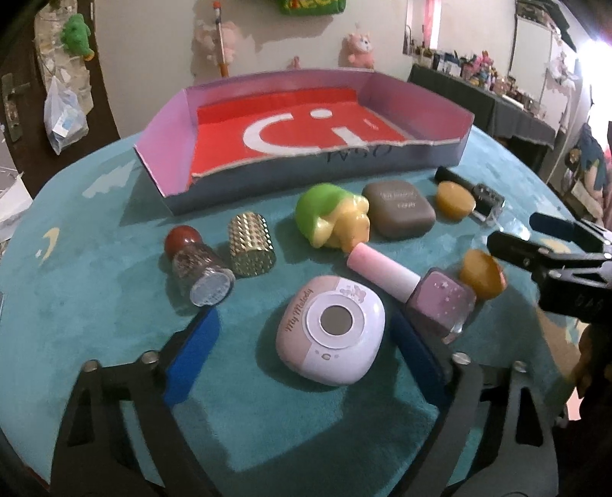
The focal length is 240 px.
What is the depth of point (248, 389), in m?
0.10
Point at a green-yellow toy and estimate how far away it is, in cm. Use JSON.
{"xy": [330, 214], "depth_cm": 13.0}
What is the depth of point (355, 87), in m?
0.33
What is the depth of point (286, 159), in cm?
15.2
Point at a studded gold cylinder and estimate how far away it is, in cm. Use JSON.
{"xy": [251, 250], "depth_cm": 12.2}
